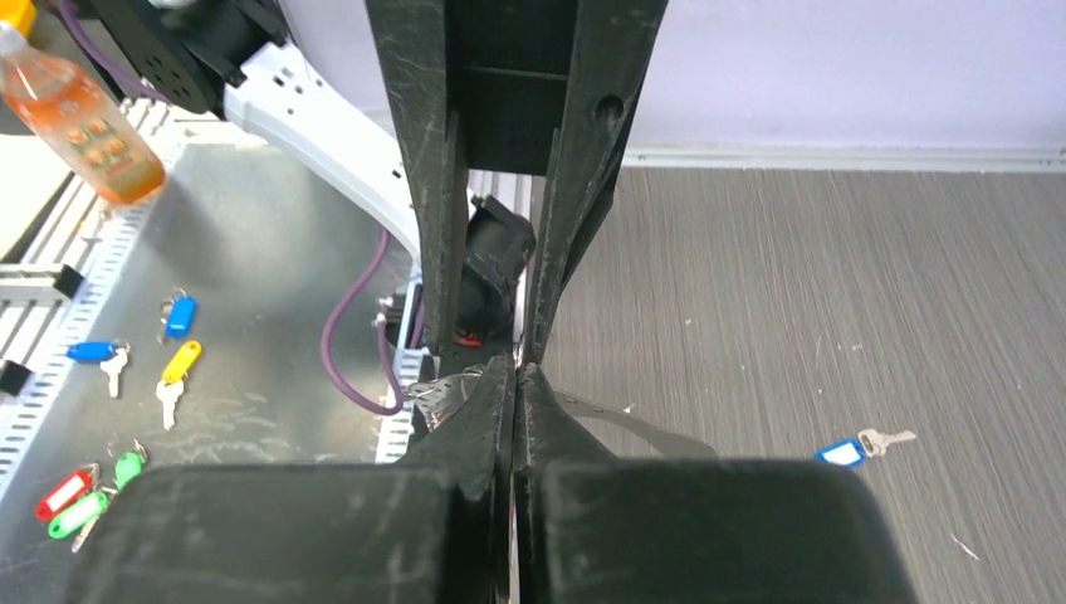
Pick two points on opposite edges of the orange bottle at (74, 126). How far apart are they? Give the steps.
Physical span: about 7.7 cm
Edge pixels: (52, 147), (108, 97)
Span in pixels = sqrt((108 - 52)^2 + (147 - 97)^2) = 75 px
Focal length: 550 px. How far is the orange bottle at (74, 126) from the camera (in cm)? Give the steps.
Depth = focal length * physical span / span in pixels = 550 * 7.7 / 75 = 56.5 cm
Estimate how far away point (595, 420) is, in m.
0.509
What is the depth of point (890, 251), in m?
0.595
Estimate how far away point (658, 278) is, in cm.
58.7
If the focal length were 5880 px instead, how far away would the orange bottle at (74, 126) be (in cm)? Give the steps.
Depth = focal length * physical span / span in pixels = 5880 * 7.7 / 75 = 603.7 cm
